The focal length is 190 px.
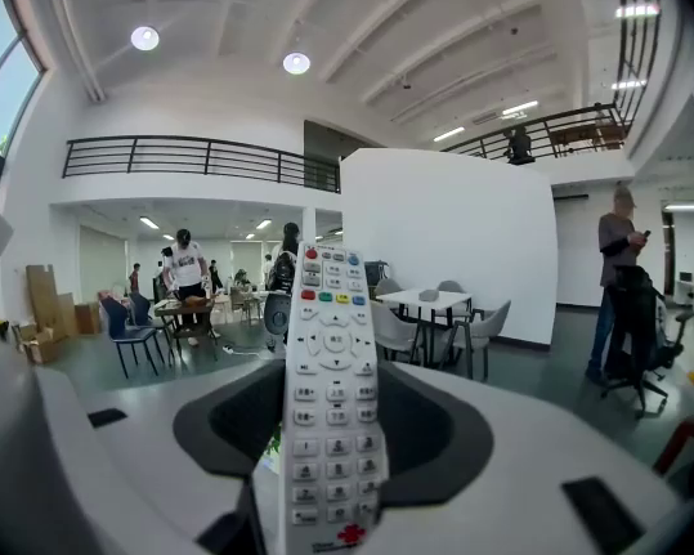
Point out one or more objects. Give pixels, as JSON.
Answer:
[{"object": "white remote control", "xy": [332, 401]}]

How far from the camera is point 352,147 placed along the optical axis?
6.533 meters

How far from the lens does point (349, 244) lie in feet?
15.174

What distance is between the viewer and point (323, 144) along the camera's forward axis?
230.39 inches

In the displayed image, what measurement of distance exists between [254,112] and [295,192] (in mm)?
2313

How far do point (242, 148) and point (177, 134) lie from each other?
149.1cm

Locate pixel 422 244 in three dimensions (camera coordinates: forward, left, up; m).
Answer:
(3.163, -1.284, 0.554)

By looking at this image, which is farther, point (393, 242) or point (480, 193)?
point (393, 242)

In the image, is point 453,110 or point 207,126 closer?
point 207,126

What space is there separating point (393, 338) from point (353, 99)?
7.106 m

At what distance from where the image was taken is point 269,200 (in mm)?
3817

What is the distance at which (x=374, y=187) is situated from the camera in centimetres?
388.4

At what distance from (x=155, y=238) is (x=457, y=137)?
12.308m

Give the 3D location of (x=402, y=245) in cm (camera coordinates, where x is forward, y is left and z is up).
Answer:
(347.7, -101.5, 58.1)

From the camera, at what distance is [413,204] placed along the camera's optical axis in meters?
3.206

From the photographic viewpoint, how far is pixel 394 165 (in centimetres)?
340.8

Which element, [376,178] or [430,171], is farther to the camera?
[376,178]

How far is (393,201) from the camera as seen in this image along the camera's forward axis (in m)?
3.536
